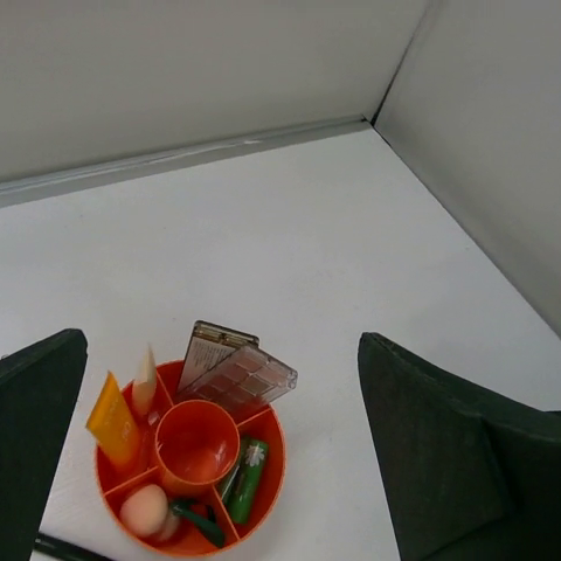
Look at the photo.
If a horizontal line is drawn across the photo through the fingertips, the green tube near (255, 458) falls below it.
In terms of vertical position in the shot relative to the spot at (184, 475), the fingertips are further up.
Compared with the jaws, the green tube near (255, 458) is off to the right.
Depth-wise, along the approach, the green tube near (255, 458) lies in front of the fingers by 5.1 cm.
